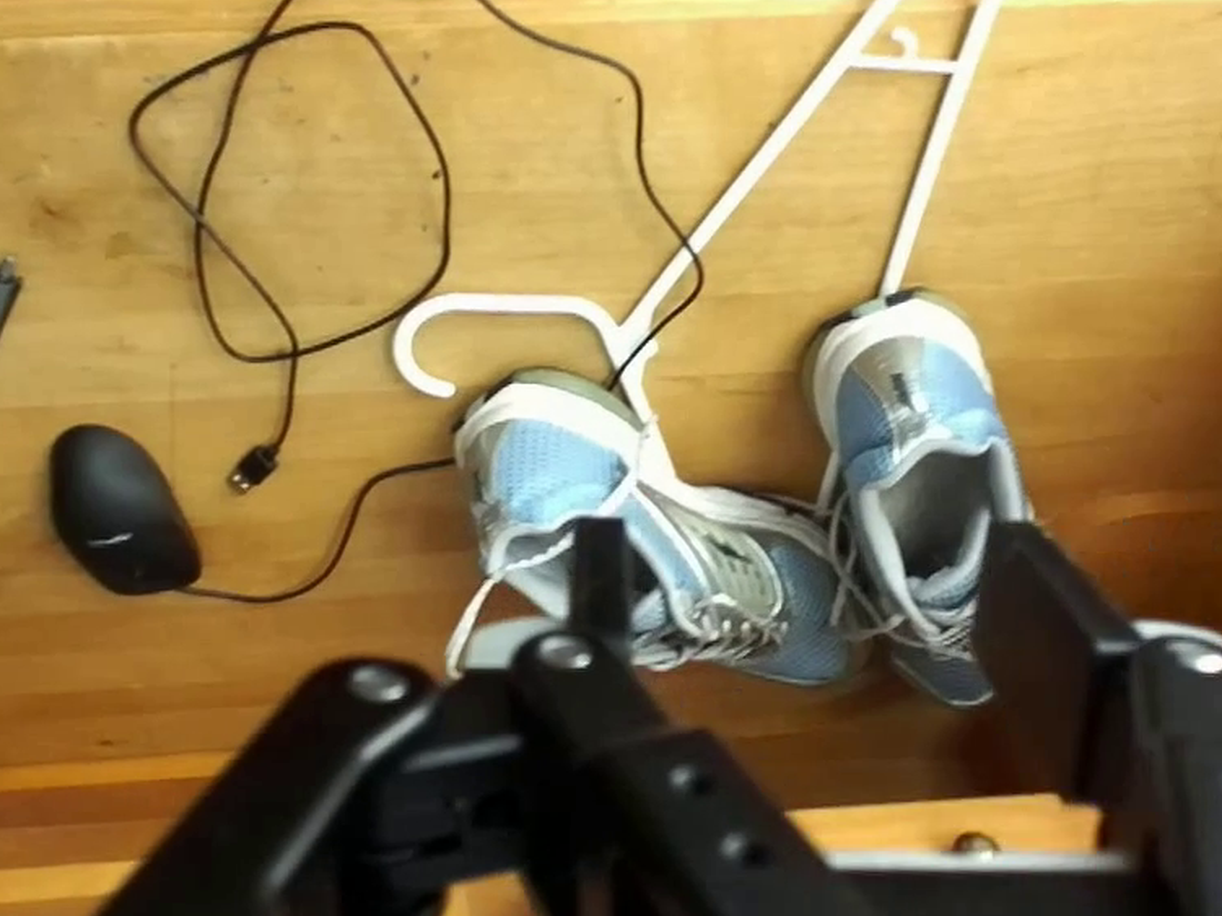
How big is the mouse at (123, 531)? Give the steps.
Physical size ≈ 10.0 cm
Endpoints: (75, 426), (152, 594)
Size in pixels = √((152 − 75)² + (594 − 426)²) = 185 px
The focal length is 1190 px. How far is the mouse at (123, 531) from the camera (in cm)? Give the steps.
Distance = focal length × physical size / size in pixels = 1190 × 10.0 / 185 = 64.3 cm
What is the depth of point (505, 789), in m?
0.12
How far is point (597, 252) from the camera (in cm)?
56.0
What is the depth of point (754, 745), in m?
0.78
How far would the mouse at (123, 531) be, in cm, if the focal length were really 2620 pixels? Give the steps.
Distance = focal length × physical size / size in pixels = 2620 × 10.0 / 185 = 141.6 cm
